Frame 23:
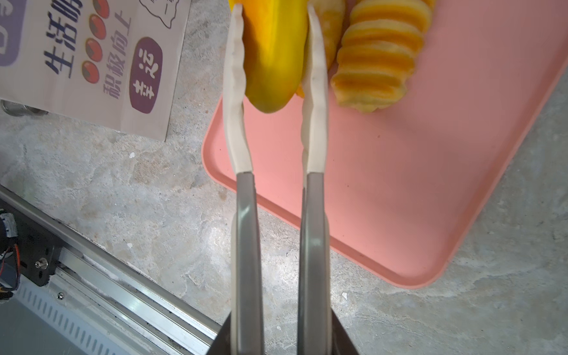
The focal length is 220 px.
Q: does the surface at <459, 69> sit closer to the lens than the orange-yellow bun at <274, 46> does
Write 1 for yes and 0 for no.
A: 0
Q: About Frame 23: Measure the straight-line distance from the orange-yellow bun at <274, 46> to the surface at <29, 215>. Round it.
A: Straight-line distance, the orange-yellow bun at <274, 46> to the surface at <29, 215>: 18 in.
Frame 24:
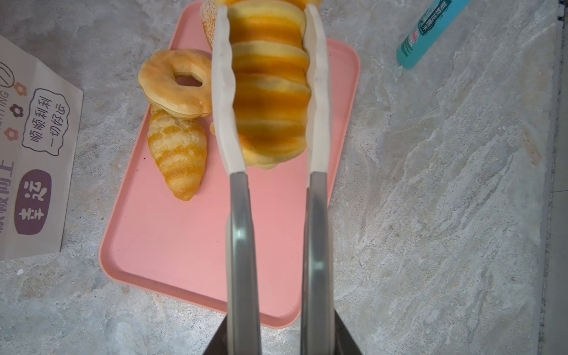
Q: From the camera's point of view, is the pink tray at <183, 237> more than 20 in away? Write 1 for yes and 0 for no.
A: 0
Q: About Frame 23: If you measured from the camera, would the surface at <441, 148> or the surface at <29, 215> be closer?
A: Of the surface at <29, 215> and the surface at <441, 148>, the one nearer the lens is the surface at <441, 148>.
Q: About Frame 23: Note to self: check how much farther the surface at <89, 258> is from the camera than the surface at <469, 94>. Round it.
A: The extra depth of the surface at <89, 258> over the surface at <469, 94> is 4 in.
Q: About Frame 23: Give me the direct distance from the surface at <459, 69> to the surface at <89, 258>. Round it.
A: Taking depth into account, the surface at <459, 69> and the surface at <89, 258> are 19 in apart.
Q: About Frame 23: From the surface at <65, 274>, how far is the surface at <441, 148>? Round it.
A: The segment joining the surface at <65, 274> and the surface at <441, 148> has a length of 20 in.
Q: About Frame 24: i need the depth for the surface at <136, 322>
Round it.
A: The range from the camera to the surface at <136, 322> is 10 in.
